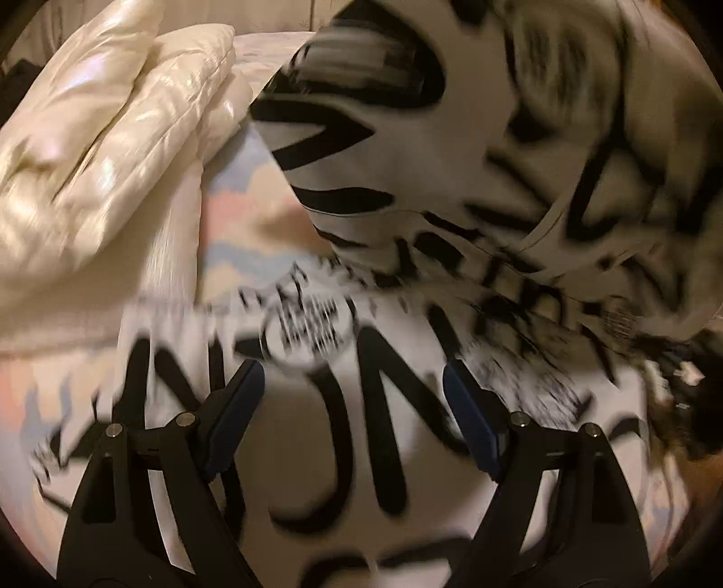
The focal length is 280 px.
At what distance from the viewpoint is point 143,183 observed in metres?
0.109

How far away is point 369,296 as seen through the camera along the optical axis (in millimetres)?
152

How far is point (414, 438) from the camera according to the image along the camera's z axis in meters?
0.115

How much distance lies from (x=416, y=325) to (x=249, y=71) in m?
0.480

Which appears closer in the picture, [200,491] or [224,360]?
[200,491]

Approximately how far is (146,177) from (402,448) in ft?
0.619

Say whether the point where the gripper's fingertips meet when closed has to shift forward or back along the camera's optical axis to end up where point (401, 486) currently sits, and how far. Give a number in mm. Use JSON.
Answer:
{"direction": "back", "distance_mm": 28}

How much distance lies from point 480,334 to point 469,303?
0.80 inches

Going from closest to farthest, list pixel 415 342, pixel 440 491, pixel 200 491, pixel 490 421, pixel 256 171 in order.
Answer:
pixel 200 491, pixel 490 421, pixel 440 491, pixel 415 342, pixel 256 171

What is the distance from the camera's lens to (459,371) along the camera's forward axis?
0.327 ft

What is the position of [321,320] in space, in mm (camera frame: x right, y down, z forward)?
(-18, 18, 142)

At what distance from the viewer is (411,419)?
0.120 m

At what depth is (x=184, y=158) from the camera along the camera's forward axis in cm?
14.7

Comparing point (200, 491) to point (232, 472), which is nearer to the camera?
point (200, 491)

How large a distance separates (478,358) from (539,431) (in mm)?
80

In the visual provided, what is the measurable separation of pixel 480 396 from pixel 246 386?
0.083 metres

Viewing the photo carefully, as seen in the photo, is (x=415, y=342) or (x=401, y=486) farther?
(x=415, y=342)

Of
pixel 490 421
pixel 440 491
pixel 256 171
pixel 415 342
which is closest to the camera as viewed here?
pixel 490 421

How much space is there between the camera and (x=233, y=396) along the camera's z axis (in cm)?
8.2

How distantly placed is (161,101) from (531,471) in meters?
0.247

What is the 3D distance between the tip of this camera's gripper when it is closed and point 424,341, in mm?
39

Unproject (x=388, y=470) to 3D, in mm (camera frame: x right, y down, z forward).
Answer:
(15, 84, 106)

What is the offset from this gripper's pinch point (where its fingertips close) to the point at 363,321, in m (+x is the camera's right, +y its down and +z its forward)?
(0.004, -0.016, 0.013)

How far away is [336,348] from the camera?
13.4 centimetres

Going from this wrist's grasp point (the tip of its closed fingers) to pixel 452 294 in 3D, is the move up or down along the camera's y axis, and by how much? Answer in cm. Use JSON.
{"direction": "up", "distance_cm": 2.9}

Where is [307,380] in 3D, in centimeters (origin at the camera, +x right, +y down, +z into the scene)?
(-2.3, 4.4, 12.3)

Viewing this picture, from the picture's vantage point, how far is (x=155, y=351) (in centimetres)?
10.4
